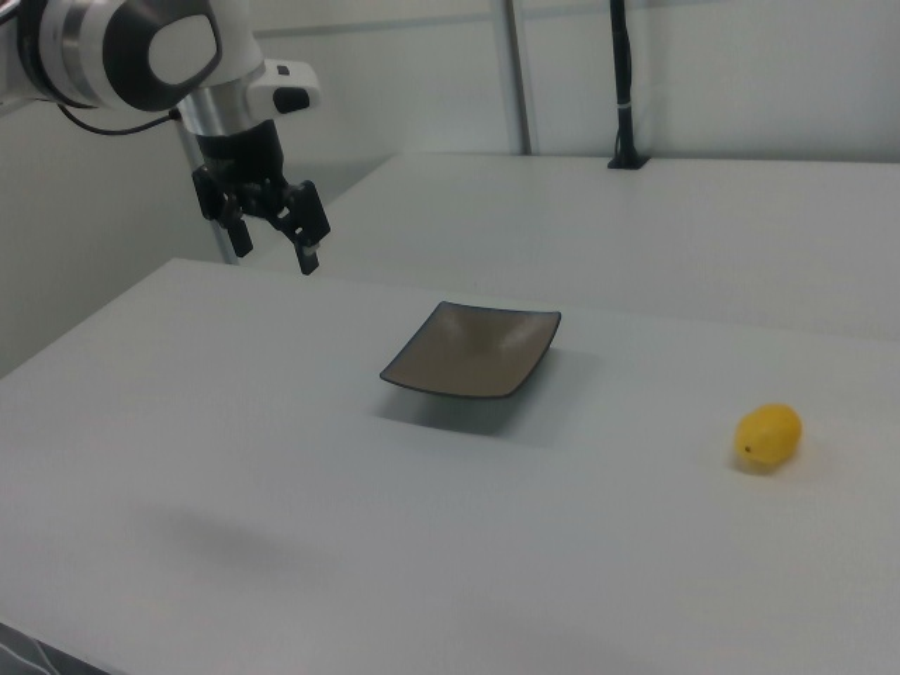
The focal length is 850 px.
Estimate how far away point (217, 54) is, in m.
0.71
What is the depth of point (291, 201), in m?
0.83
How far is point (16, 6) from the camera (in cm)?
68.4
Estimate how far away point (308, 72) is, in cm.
80.3
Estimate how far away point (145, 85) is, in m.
0.66
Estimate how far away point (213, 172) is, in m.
0.82
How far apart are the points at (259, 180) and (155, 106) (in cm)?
15.2
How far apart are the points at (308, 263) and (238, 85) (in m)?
0.20
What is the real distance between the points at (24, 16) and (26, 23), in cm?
0.7
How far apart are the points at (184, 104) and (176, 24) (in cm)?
11.3
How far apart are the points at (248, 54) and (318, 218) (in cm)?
17.1
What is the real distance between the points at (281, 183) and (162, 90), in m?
0.19
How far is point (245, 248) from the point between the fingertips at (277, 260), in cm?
4.4
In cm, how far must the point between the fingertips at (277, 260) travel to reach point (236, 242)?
4.9
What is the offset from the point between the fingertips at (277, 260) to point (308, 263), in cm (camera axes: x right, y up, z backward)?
3.9, -0.6, 3.7
